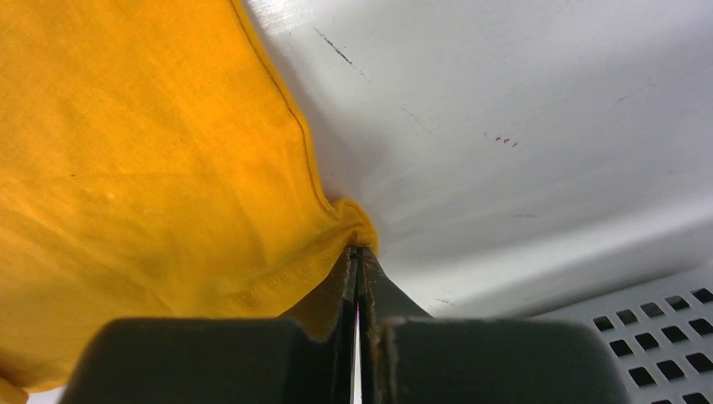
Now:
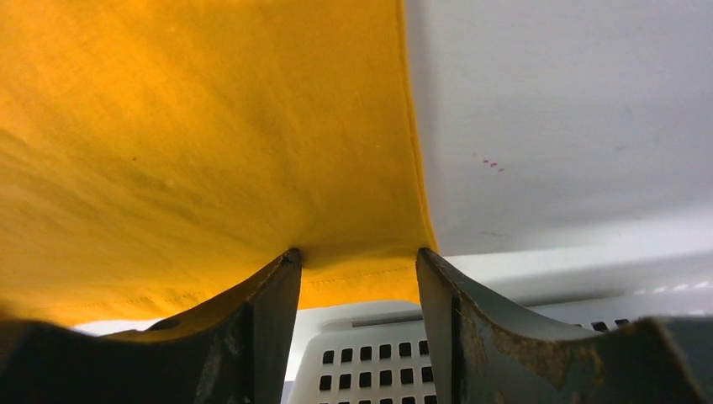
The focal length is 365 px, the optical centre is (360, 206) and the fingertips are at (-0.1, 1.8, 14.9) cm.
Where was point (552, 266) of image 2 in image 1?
[603, 244]
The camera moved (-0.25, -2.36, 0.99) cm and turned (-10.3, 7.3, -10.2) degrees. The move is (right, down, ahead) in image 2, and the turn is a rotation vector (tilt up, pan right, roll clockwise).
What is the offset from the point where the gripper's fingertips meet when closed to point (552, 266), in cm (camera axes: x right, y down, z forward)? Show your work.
In image 1: (603, 244)
Lens distortion: small
With the camera's turn undone = (603, 244) rotated by (10.3, -7.3, 10.2) degrees = (535, 213)
Shift in y = 213 - 266 = -53 px
Pixels from centre = 213 - 206 = 7 px
Depth = (focal length · move down - pixels from centre · move ahead) / shift = (365 · (-2.36) - 7 · 0.99) / (-53) = (-861.4 - 6.93) / (-53) = -868.33 / (-53) = 16.4 cm
Right of the camera = (x - centre x) · depth / focal length = (552 - 360) · 16.4 / 365 = 8.6 cm
Down from the camera = (y - centre y) · depth / focal length = (266 - 206) · 16.4 / 365 = 2.7 cm
Offset = (right, down, depth) - fingertips = (8.6, 2.7, 16.4) - (-0.1, 1.8, 14.9) = (8.7, 0.9, 1.5) cm
Between the fingers? no
